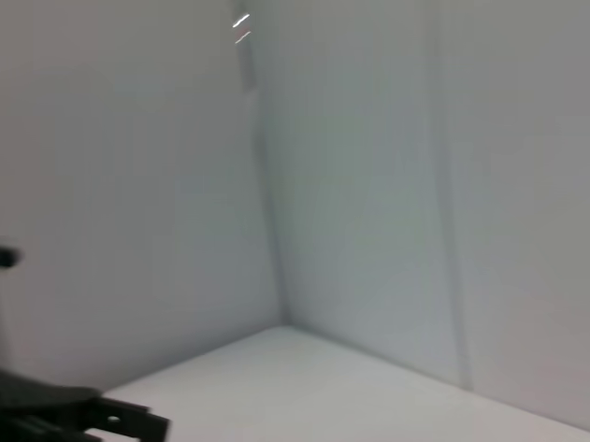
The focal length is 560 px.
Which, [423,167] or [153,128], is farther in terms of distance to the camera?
[153,128]

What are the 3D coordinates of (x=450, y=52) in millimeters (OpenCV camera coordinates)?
(142, -154, 520)

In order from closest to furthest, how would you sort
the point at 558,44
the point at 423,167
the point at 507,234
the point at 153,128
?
the point at 558,44, the point at 507,234, the point at 423,167, the point at 153,128

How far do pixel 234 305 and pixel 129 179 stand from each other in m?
0.25

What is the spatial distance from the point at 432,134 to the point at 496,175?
0.09 meters

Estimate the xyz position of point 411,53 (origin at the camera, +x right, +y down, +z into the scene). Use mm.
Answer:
(116, -166, 564)

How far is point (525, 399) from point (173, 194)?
0.53 meters

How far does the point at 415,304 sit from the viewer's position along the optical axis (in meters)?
0.64

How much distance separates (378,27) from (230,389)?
0.45 m

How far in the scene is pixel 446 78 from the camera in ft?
1.74

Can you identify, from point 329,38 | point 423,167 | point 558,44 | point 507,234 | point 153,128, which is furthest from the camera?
point 153,128

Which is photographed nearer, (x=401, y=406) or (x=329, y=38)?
(x=401, y=406)

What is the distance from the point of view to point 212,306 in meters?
0.87

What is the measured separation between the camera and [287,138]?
84.4 centimetres

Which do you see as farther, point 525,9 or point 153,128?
point 153,128

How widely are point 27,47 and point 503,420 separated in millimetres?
696

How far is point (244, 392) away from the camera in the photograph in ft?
2.23

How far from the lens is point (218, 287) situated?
2.869 ft

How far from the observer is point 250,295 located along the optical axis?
0.90 meters

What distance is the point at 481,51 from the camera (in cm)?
49.0

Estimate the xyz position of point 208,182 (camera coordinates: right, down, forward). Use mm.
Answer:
(-130, -57, 847)

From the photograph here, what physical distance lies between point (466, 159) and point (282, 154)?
38.2cm

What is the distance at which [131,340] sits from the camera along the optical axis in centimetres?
83.2
